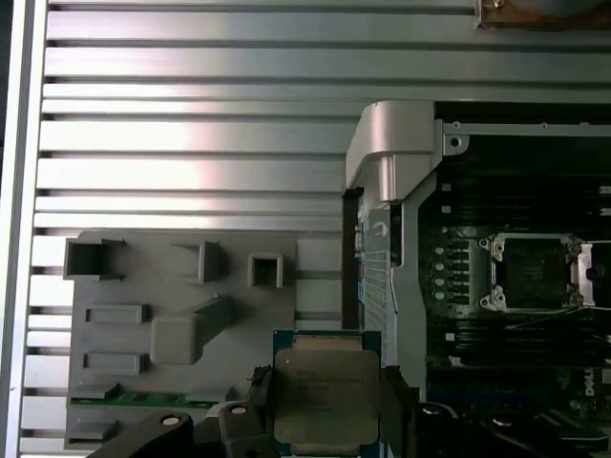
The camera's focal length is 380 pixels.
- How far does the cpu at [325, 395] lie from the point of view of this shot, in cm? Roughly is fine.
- 15 cm
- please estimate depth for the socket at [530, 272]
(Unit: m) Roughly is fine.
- 0.35 m
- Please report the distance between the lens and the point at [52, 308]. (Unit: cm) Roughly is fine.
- 38 cm
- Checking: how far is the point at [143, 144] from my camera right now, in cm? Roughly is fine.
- 39 cm
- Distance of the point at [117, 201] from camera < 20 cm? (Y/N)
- N
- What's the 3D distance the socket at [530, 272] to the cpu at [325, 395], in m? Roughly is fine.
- 0.29 m
